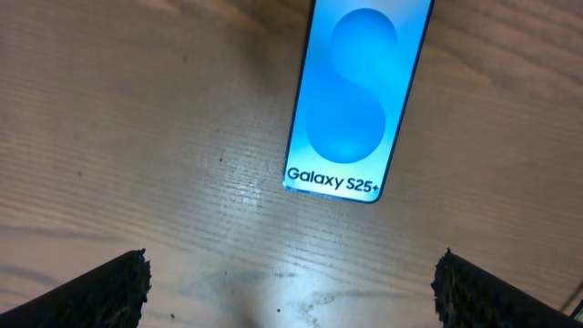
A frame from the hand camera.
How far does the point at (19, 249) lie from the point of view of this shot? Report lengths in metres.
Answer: About 0.248 m.
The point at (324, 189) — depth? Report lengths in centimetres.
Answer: I'd say 22.0 cm.
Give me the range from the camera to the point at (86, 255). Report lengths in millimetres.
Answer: I'd say 249 mm.
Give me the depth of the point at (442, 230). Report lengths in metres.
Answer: It's 0.238 m away.
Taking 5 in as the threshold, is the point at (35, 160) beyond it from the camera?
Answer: yes
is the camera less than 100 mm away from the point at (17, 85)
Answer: no
